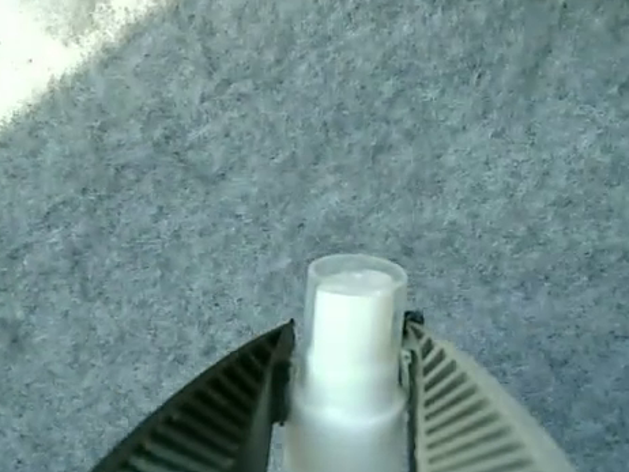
### Identify the one closer to the camera: the surface at column 323, row 448 or the surface at column 44, row 459. Format: JSON
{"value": "surface at column 323, row 448"}

### Camera distance of the surface at column 459, row 215? Measure in millimeters. Format: JSON
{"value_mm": 188}

### Work out how far the surface at column 194, row 332 is from the camera's viewpoint. Measure in millimeters. Format: JSON
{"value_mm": 215}

### Between the surface at column 323, row 448 and the surface at column 350, row 419, how far is it? Measure in millimeters. Format: JSON
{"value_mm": 8}

### What's the z-distance of the surface at column 350, row 419 from the camera? Measure in millimeters. Format: JSON
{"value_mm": 118}

### what depth is the surface at column 535, row 304 at
Measure in millimeters. Format: JSON
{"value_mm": 192}

